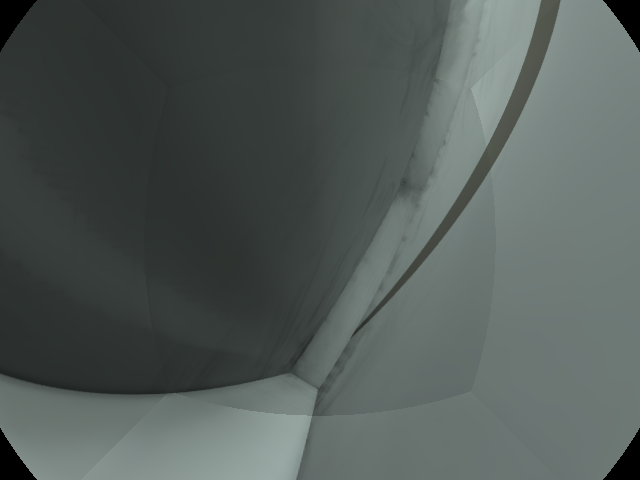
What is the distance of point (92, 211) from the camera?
0.062 m

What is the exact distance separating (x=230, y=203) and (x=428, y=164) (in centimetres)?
152.2

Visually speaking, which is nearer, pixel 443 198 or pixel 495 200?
pixel 495 200

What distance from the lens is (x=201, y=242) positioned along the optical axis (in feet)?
0.462

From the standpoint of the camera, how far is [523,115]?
0.082m

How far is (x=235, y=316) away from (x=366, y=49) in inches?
13.86

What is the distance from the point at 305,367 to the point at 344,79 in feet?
3.629

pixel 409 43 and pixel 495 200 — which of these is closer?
pixel 495 200

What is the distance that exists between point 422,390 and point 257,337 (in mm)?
300

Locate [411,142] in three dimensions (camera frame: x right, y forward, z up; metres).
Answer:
(0.465, 0.999, 0.496)

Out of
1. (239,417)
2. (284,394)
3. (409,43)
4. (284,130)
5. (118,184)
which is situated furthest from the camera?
(284,394)

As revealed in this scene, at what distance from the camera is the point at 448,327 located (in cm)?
9.8

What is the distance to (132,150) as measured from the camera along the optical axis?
70mm

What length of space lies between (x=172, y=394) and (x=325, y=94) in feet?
1.140

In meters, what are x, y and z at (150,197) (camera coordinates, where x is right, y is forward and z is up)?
(-0.087, 0.091, 0.022)

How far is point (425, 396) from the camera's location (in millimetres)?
75

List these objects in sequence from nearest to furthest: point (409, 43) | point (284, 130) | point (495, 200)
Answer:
point (495, 200)
point (284, 130)
point (409, 43)

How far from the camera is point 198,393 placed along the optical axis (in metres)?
0.209

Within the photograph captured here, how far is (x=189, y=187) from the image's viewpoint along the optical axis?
11.2 cm

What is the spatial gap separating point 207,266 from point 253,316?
5.74 inches

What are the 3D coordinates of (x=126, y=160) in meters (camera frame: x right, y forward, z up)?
(-0.087, 0.069, 0.036)

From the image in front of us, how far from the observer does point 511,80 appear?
0.107 m
